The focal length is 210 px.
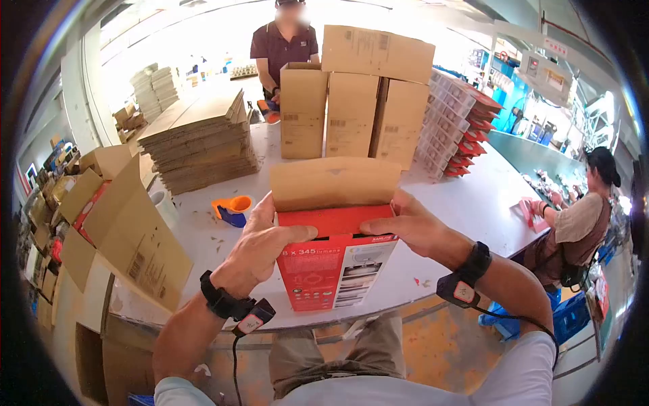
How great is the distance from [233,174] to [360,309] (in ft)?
2.382

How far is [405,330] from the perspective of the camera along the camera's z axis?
1.065 meters

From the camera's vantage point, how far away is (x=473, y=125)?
2.203 feet

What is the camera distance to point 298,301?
1.383ft

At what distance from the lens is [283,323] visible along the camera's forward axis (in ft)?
1.499

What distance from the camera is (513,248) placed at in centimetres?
63.9

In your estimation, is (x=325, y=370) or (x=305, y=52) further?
(x=305, y=52)

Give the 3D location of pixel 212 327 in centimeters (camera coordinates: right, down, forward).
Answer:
(-15.5, 15.8, 20.8)

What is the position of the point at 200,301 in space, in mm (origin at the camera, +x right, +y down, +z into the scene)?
(-167, 121, 209)

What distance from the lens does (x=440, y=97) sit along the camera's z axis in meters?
0.733

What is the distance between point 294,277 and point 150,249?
363 mm

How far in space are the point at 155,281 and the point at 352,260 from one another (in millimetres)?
471

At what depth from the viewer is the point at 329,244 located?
0.280 m

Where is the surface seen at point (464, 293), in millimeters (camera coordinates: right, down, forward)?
(180, 116, 218)

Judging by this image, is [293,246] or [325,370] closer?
[293,246]

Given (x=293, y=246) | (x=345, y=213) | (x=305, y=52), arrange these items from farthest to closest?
(x=305, y=52), (x=345, y=213), (x=293, y=246)

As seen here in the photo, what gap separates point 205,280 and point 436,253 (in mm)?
312

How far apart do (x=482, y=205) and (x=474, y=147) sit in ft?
0.927

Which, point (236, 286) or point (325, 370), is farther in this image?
point (325, 370)

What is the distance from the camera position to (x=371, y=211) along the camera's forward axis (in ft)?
1.027

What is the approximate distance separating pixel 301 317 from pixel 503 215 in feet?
3.353

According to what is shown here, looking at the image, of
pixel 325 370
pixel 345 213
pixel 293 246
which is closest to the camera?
pixel 293 246

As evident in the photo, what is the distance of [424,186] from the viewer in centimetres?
86.9
